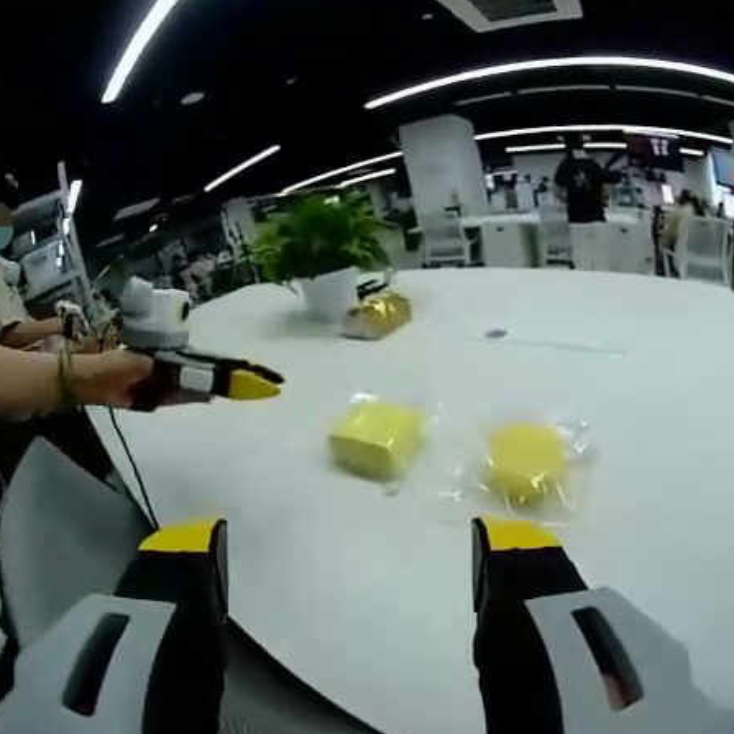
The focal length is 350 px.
Prompt: Suppose a leash fixed at the camera lets a toy go as far as the big yellow silicone block at <376, 437> at most. Could the toy get to the potted plant at <316, 243>?
Response: No.

Prompt: If a radar at the camera scanned the scene, which of the big yellow silicone block at <376, 437> or the potted plant at <316, 243> would give the longer echo delay?
Response: The potted plant.

